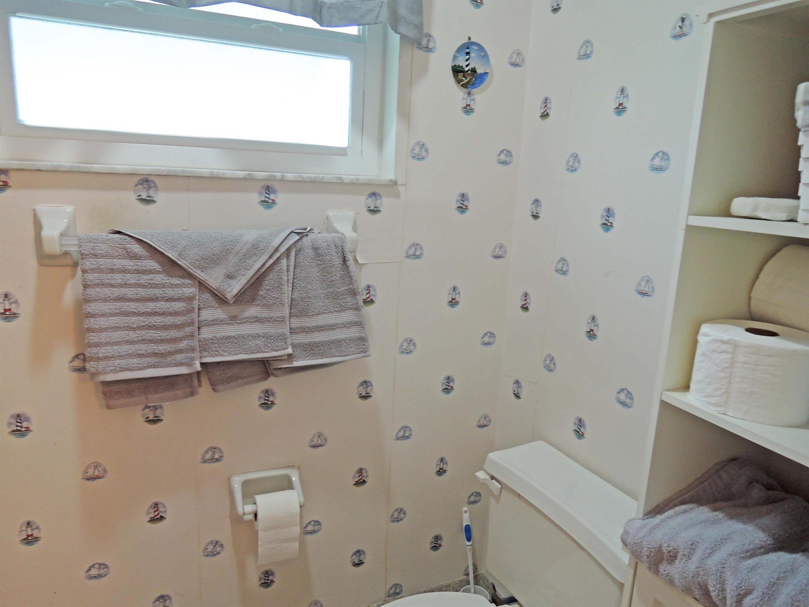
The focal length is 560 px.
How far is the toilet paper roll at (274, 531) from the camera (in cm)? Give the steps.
Edges: (277, 491), (280, 561)
Actual span ≈ 17.8 cm
Span in the image = √((280 − 277)² + (561 − 491)²) = 70 px
Distance = focal length × actual span / span in the image = 560 × 17.8 / 70 = 142.4 cm
